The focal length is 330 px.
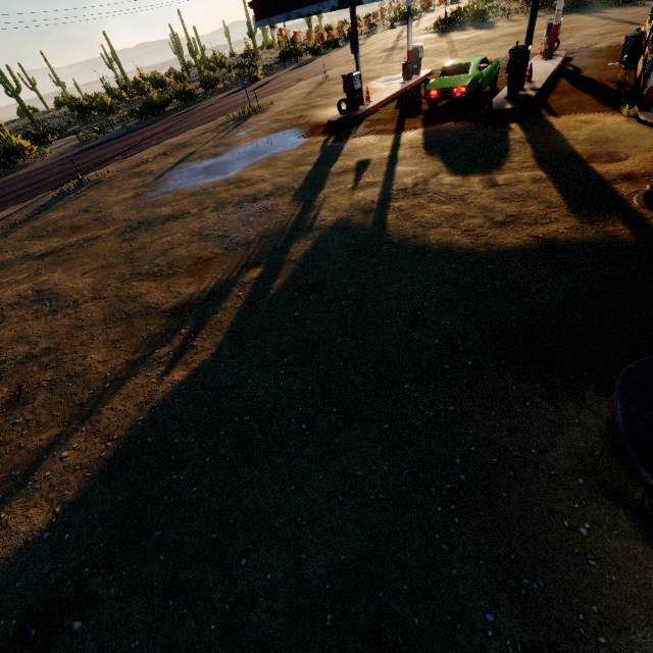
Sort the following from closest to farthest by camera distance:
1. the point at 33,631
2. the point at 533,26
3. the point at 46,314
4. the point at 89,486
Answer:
the point at 33,631
the point at 89,486
the point at 46,314
the point at 533,26

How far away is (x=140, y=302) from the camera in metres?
7.37

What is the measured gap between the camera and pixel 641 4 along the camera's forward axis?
25688 mm

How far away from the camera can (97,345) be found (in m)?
6.55

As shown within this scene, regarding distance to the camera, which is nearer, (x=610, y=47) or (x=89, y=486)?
(x=89, y=486)

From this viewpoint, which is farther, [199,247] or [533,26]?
[533,26]

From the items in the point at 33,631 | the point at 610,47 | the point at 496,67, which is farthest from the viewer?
the point at 610,47

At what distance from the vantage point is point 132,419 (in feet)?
16.4

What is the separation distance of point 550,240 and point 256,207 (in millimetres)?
7661

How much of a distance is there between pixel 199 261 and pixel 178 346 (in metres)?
3.02

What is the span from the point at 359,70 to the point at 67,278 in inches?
603

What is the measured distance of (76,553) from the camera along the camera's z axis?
3783mm

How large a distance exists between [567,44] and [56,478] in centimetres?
3077

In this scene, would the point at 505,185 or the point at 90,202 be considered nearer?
the point at 505,185

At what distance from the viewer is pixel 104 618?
3279mm

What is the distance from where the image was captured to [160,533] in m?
3.77

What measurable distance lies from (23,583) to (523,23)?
45.1 meters

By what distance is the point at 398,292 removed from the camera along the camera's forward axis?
19.4 ft

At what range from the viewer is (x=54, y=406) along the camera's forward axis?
5.57 m

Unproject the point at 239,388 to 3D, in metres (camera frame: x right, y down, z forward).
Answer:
(-1.35, 0.96, 5.05)

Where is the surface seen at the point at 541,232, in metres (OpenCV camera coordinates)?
(4.16, -1.83, 6.32)

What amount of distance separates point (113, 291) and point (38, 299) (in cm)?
230

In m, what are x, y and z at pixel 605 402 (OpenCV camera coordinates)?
(3.17, 0.86, 3.71)
